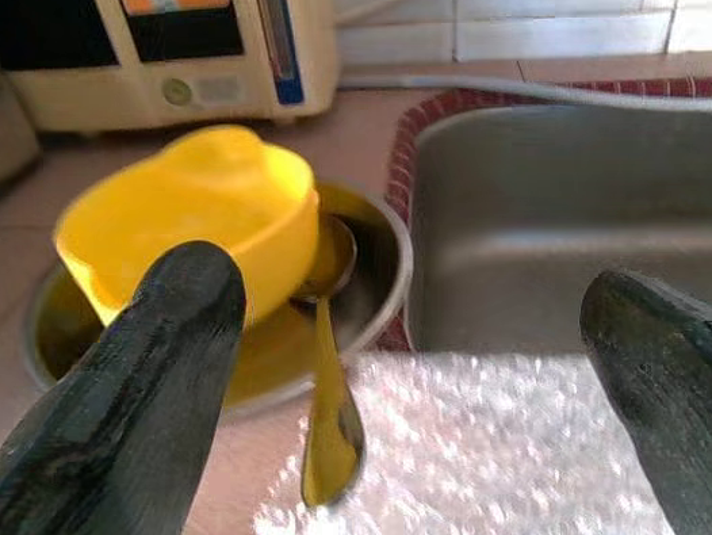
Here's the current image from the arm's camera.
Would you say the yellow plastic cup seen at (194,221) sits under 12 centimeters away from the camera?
no
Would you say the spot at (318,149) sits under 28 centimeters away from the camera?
no
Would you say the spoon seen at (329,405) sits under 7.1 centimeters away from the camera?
no
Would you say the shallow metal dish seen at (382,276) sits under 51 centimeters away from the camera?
yes
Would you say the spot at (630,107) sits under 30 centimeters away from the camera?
no
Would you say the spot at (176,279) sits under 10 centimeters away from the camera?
yes
